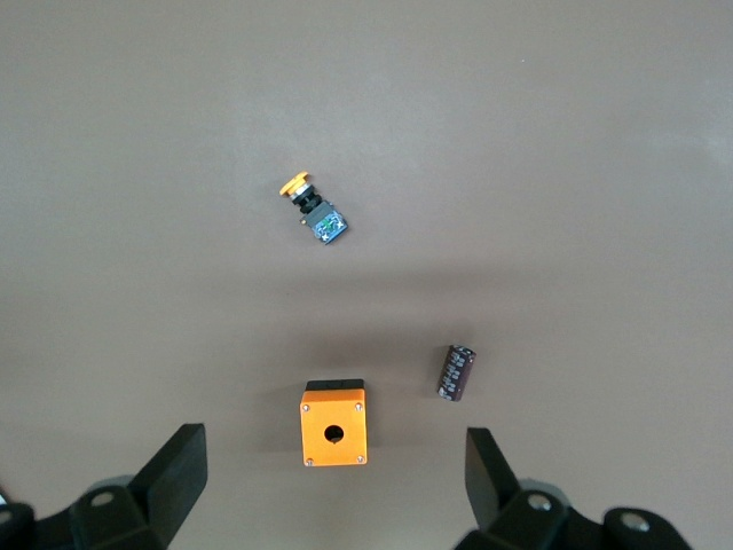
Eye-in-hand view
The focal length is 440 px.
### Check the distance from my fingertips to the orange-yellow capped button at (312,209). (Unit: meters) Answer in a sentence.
The straight-line distance between the gripper tips and the orange-yellow capped button at (312,209) is 0.356 m.

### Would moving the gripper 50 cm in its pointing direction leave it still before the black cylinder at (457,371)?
No

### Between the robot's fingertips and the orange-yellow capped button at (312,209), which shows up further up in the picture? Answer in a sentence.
In the picture, the orange-yellow capped button at (312,209) appears further up.

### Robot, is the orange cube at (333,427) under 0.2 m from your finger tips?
No

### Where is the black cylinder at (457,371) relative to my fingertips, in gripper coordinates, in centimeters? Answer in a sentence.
Measured from the fingertips in the gripper frame, the black cylinder at (457,371) lies 11.9 cm right, 9.4 cm down and 35.2 cm forward.

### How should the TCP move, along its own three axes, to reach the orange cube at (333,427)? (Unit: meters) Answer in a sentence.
Using the gripper's own axes, the move from the fingertips to the orange cube at (333,427) is 0.027 m left, 0.154 m down and 0.331 m forward.

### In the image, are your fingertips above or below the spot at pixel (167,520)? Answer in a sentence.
In the image, the fingertips are above the spot at pixel (167,520).

